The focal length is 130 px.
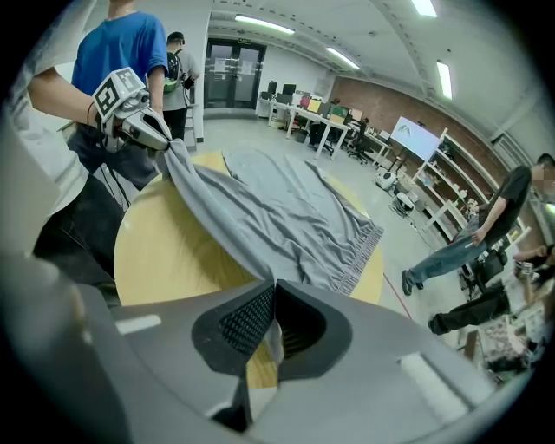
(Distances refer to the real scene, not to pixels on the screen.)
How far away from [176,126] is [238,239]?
6.735 feet

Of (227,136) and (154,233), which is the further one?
(227,136)

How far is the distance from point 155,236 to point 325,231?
1.029ft

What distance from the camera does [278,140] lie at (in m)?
2.883

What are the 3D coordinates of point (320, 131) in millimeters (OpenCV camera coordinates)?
(945, -1856, 2484)

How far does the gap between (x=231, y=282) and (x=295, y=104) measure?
358.6cm

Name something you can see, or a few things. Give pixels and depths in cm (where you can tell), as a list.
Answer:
- pants (260, 251)
- elastic waistband (364, 254): 22.5 cm

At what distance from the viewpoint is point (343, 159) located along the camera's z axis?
294.8 cm

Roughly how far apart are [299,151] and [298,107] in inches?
42.85

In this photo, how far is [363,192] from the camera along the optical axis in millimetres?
2045

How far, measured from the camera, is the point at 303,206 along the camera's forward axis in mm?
290

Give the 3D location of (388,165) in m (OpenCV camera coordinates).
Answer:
(3.527, -1.646, 3.284)

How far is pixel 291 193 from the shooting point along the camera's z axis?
1.040 feet

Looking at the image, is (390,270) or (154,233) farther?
(390,270)

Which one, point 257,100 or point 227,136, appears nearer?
point 227,136

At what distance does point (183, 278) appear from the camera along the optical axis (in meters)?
0.156

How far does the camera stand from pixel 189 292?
0.481 feet

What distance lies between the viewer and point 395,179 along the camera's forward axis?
2.133m
